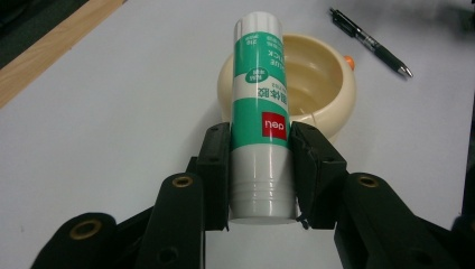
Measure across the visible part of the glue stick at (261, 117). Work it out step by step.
Actual size ≈ 2.4 cm
Opposite edges: (232, 117), (288, 117)
Apparent size = 288 − 232 = 56 px
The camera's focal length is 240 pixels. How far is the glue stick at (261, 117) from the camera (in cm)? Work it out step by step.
Depth = focal length × actual size / apparent size = 240 × 2.4 / 56 = 10.3 cm
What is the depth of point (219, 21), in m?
0.360
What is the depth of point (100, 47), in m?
0.348
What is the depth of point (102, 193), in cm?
24.2
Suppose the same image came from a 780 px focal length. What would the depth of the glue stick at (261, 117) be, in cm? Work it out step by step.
Depth = focal length × actual size / apparent size = 780 × 2.4 / 56 = 33.4 cm
